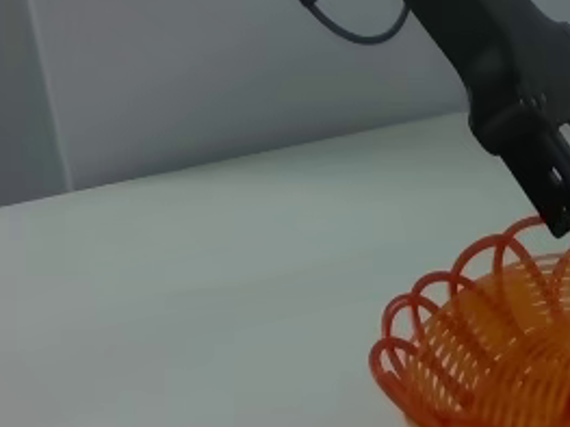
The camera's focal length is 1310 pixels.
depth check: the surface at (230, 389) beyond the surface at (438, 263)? No.
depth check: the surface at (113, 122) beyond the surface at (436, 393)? Yes.
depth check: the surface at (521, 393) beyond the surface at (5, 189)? No.
